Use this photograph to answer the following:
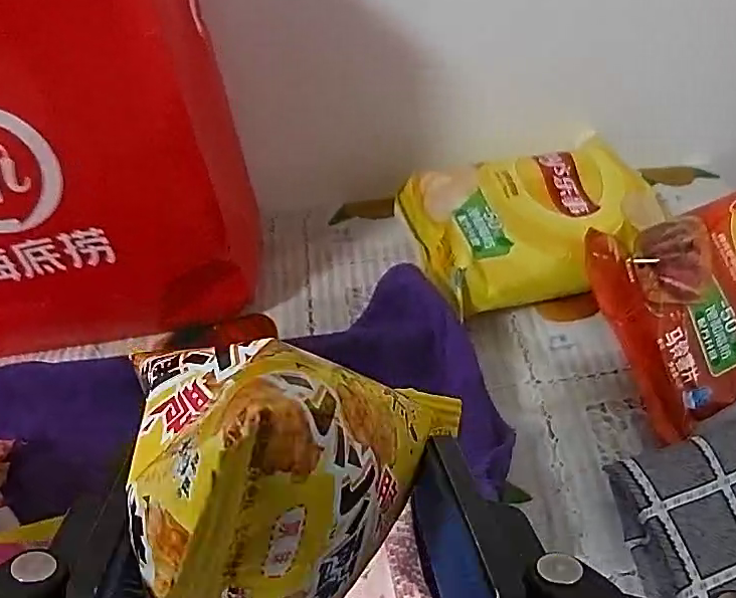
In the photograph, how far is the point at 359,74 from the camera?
0.39 m

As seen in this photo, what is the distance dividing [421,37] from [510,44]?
6.2 centimetres

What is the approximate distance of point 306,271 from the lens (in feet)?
1.36

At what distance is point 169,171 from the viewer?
0.29m

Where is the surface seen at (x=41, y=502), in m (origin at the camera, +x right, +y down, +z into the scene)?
(-0.174, 0.112, 0.289)

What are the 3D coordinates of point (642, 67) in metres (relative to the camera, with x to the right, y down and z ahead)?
(0.208, -0.169, 0.407)

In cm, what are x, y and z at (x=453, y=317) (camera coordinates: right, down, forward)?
(4.4, 0.9, 31.2)

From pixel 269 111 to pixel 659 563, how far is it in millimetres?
353

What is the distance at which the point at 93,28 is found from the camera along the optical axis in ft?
0.74

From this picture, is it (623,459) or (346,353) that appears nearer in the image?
(623,459)

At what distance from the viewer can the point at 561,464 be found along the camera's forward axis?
0.30 meters

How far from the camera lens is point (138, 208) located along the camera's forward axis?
301 millimetres

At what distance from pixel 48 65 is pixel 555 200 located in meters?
0.29

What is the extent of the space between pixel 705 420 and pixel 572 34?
0.866 ft

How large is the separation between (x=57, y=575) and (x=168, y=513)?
0.062ft

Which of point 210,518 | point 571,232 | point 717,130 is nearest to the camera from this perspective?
point 210,518

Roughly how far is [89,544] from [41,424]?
288 mm

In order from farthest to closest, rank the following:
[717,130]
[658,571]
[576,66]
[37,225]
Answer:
[717,130], [576,66], [37,225], [658,571]

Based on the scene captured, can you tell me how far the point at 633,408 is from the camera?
1.019ft

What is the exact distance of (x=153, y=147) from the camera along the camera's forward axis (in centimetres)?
27.6

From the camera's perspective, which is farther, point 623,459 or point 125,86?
point 623,459

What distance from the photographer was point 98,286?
1.104 ft
